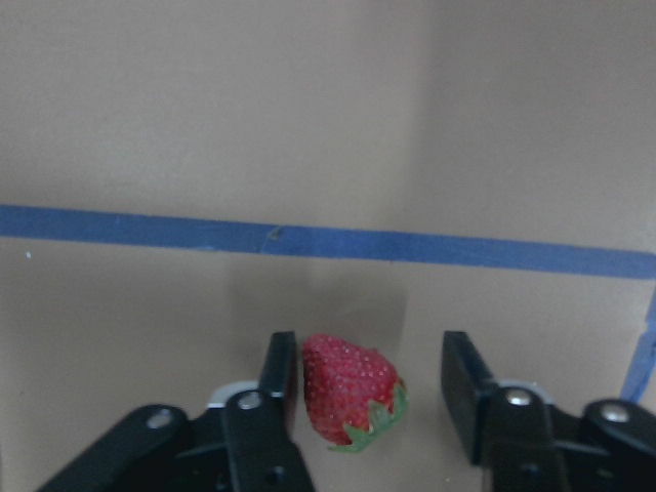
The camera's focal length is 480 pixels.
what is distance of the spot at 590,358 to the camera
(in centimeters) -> 17.1
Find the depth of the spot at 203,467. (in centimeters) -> 10.1
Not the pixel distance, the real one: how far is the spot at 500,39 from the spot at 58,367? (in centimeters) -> 16.8
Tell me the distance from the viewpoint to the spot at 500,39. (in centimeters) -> 13.6
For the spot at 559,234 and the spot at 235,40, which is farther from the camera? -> spot at 559,234
